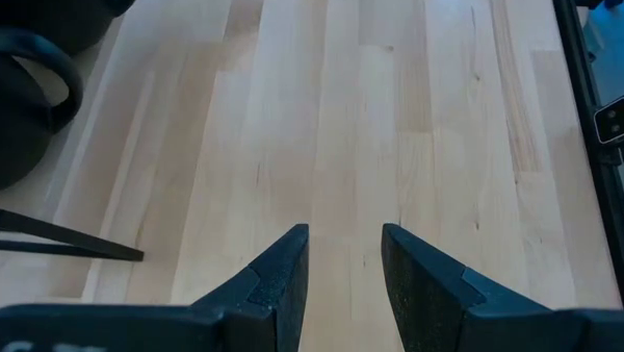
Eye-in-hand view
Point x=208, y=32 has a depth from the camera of 18.4 inches.
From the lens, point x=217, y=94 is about 17.0 inches away.
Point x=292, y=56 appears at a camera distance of 17.8 inches.
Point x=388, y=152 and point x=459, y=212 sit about 4.1 inches from each other.
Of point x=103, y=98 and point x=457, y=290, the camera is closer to point x=457, y=290.
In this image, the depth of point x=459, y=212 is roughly 14.8 inches.
